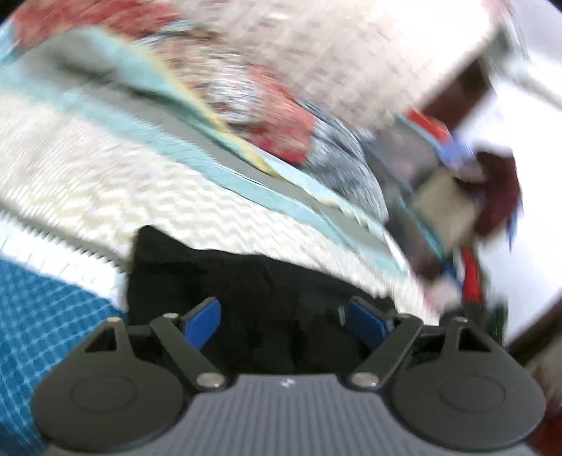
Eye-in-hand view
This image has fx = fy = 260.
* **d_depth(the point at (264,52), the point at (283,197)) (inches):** 16.7
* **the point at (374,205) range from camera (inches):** 39.7
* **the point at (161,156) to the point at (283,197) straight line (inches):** 11.9
